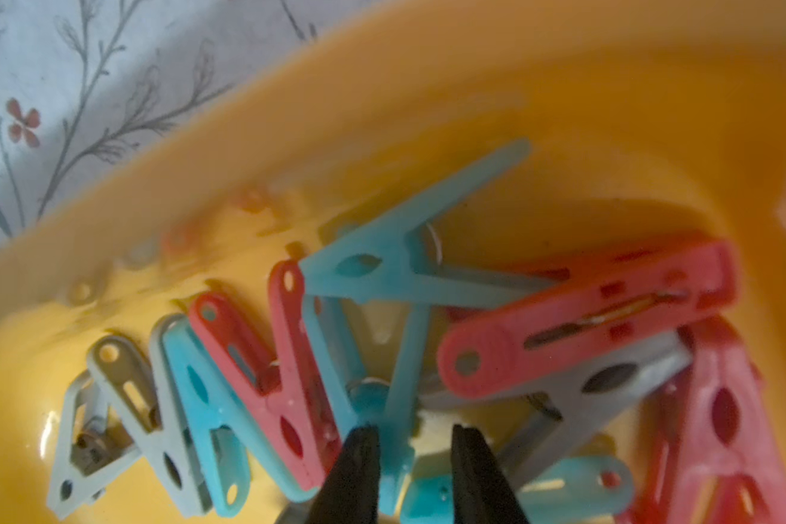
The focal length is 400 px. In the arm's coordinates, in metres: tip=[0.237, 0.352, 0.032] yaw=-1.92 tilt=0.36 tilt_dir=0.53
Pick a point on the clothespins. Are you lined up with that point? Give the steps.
Clothespins: at (404, 364)
Where the gripper would land: (427, 425)
Gap right in the image ≈ -0.004 m
Gap up in the image ≈ 0.019 m
Image right, in the arm's axes = (cos(yaw), sin(yaw)) = (cos(-1.92), sin(-1.92)) = (-0.342, -0.940)
Image up, in the arm's axes = (-sin(yaw), cos(yaw)) = (0.940, -0.342)
Move = gap right · image right + gap up · image up = -0.004 · (-0.342, -0.940) + 0.019 · (0.940, -0.342) = (0.019, -0.003) m
Goal = tip + move = (0.237, 0.352) + (0.019, -0.003) = (0.256, 0.349) m
Length of the move = √(0.019² + (-0.003)²) = 0.019 m
Lined up (within 0.02 m)? 0.019 < 0.02, so yes
